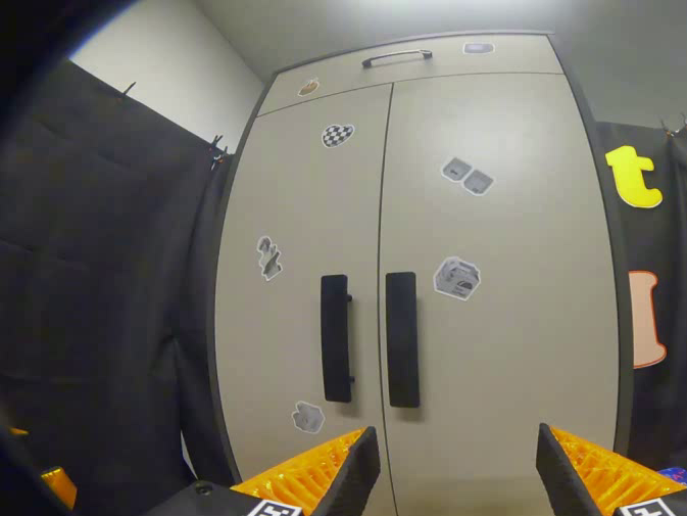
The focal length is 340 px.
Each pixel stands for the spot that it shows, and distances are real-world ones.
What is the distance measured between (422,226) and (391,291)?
0.09 m

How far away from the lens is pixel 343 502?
0.09 meters

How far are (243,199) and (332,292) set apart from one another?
23.8 centimetres

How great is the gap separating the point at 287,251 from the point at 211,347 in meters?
0.20

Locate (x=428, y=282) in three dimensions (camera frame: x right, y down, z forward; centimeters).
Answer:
(8.6, 2.8, 32.7)

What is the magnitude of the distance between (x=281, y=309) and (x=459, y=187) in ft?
0.86

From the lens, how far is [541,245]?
283 millimetres

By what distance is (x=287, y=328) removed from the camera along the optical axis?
1.253ft

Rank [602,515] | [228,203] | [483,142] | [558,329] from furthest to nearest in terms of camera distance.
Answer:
[228,203]
[483,142]
[558,329]
[602,515]

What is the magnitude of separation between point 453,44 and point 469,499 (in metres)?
0.76

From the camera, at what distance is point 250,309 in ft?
1.37

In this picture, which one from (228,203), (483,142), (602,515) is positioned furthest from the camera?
(228,203)

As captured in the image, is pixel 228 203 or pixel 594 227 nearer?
pixel 594 227

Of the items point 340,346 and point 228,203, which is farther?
point 228,203

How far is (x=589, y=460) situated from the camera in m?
0.08

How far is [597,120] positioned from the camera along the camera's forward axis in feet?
2.65

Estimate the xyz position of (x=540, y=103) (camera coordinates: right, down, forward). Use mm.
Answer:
(230, -241, 331)

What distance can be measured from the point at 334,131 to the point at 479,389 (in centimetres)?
42.8

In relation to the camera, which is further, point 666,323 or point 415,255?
point 666,323

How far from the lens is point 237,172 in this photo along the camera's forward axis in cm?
51.4

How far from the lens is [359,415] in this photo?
1.052 ft

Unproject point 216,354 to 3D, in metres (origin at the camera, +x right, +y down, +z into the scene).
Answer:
(-0.194, 0.144, 0.437)

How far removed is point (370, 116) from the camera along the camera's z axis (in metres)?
0.44
